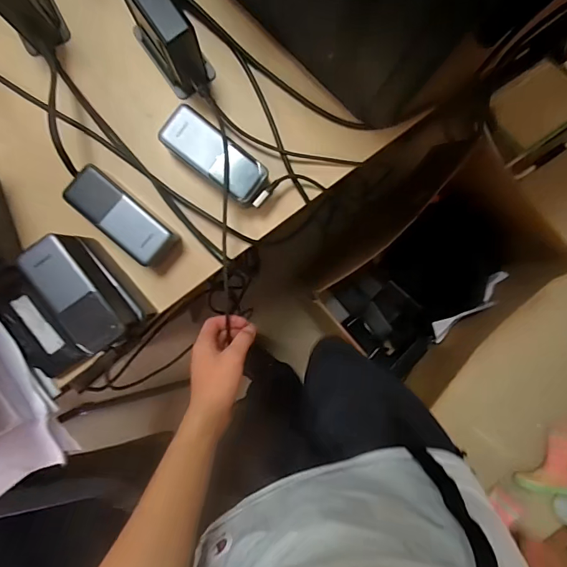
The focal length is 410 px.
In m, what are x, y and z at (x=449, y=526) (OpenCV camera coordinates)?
(0.146, 0.214, 0.359)

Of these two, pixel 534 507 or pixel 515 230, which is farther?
pixel 534 507

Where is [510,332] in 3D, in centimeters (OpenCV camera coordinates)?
(79.7, 17.2, 143.2)

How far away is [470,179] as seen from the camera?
107.6 centimetres

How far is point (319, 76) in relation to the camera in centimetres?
51.9

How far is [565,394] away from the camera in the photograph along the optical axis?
1.400 m

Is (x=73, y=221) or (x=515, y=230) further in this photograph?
(x=515, y=230)

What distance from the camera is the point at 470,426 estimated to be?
143.4 centimetres

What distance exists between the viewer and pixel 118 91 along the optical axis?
52.2 centimetres

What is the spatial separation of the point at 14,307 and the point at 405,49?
574 mm

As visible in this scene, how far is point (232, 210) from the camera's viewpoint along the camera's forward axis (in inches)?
20.67

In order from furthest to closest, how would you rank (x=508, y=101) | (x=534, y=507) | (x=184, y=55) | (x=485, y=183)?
(x=534, y=507)
(x=508, y=101)
(x=485, y=183)
(x=184, y=55)

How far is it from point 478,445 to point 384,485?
1224 millimetres

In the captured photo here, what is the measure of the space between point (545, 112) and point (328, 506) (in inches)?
51.86

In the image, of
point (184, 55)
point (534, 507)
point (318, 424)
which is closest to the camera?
point (184, 55)

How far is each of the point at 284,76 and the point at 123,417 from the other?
1.199m

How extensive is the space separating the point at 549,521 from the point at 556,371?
1.635 ft

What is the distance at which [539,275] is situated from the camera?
1.062m

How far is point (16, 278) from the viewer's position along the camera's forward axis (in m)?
0.495

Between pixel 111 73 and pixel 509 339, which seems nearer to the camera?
pixel 111 73

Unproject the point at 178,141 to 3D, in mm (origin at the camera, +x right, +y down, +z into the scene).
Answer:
(-123, -166, 477)

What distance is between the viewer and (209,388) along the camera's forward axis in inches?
16.70

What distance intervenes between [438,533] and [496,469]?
1289 millimetres
